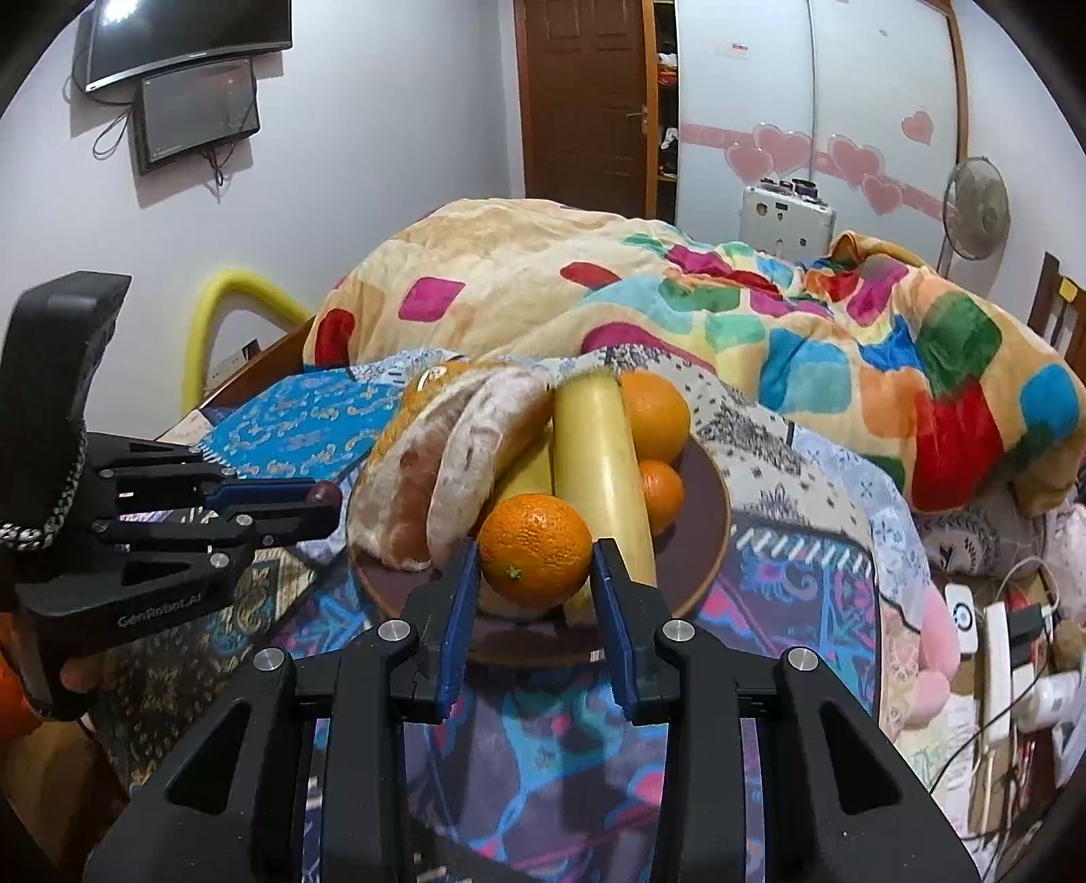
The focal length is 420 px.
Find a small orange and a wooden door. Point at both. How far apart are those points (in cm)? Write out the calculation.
Small orange: pixel (535, 551), depth ≈ 11.0 cm
Wooden door: pixel (583, 102), depth ≈ 182.6 cm
Difference across the image ≈ 209.5 cm
Depth difference = 182.6 − 11.0 = 171.6 cm
Straight-line distance = √(difference across the image² + depth difference²) = √(209.5² + 171.6²) = 270.8 cm
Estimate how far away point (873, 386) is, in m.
0.36
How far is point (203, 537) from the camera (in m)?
0.11
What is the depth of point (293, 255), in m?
1.16
